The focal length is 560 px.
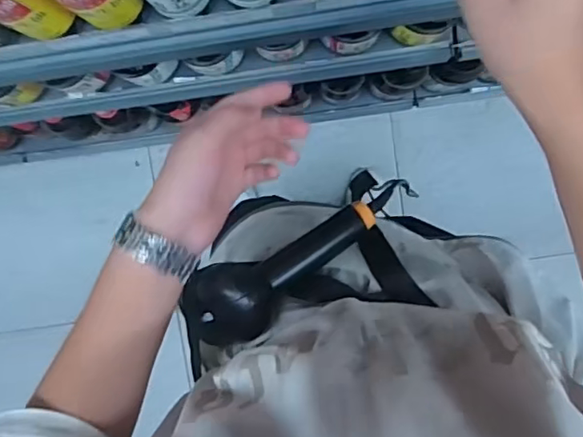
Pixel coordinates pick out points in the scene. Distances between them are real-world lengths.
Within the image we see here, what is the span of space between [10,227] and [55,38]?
1207mm

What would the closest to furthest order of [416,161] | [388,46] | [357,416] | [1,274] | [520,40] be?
[357,416], [520,40], [388,46], [416,161], [1,274]

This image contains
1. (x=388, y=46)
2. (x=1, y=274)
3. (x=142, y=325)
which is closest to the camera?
(x=142, y=325)

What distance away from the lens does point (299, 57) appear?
0.87 m

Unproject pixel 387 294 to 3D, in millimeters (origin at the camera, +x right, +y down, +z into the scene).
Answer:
(71, 57, 415)

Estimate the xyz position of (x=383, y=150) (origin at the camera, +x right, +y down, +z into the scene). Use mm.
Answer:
(229, -169, 1401)

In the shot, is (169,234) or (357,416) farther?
(169,234)

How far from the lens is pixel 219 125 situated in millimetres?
397

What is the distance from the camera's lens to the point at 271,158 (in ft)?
1.48

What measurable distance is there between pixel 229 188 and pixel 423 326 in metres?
0.18

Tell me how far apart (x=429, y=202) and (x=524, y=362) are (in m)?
1.14

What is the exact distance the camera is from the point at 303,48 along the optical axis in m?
0.85

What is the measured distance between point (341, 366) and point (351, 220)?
178 millimetres

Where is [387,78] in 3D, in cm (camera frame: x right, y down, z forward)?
(17.7, -25.8, 103.2)

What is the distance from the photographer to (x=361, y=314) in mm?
356

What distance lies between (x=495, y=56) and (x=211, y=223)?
222 millimetres

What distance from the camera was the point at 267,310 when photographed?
408 millimetres

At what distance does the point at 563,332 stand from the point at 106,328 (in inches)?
14.73

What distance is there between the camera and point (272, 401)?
30.6 centimetres

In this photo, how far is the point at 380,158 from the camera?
141.0 cm

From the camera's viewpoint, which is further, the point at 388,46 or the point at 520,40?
the point at 388,46

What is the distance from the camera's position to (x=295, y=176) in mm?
1444

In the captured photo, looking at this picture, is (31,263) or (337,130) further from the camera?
(31,263)
